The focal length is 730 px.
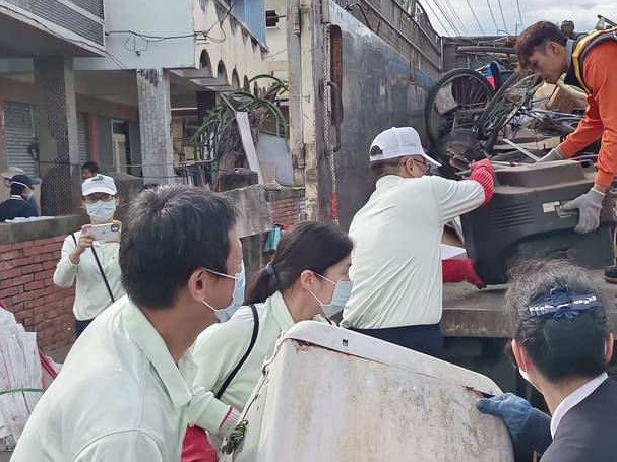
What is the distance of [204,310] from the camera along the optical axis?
4.58 feet

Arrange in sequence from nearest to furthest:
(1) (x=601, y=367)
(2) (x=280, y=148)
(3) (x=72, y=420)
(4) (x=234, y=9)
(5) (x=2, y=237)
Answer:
(3) (x=72, y=420)
(1) (x=601, y=367)
(5) (x=2, y=237)
(2) (x=280, y=148)
(4) (x=234, y=9)

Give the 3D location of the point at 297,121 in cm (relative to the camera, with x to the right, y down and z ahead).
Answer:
(-5, -52, 344)

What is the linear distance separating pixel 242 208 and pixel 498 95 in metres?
2.49

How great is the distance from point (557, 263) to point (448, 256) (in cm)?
181

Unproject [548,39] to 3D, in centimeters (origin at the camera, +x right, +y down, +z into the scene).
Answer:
(107, -86, 311)

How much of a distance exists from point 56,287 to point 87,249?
211cm

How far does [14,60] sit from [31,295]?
6385 mm

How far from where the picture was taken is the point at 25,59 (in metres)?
10.8

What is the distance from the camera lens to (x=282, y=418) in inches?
52.1

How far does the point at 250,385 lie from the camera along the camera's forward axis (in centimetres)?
206

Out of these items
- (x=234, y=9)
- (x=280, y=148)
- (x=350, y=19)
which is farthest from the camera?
(x=234, y=9)

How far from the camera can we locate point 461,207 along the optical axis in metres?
2.90

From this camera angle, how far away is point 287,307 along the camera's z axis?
2.17m

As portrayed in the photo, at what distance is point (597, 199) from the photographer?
9.97 feet

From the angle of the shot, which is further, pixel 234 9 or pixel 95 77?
pixel 234 9

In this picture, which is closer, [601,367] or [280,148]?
[601,367]

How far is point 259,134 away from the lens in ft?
30.7

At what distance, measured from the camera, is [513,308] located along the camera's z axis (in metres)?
1.55

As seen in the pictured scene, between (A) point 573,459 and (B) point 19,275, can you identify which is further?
(B) point 19,275

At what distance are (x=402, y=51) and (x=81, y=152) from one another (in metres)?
9.24

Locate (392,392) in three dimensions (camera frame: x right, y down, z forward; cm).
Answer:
(18, 34, 153)

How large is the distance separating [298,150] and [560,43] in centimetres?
131
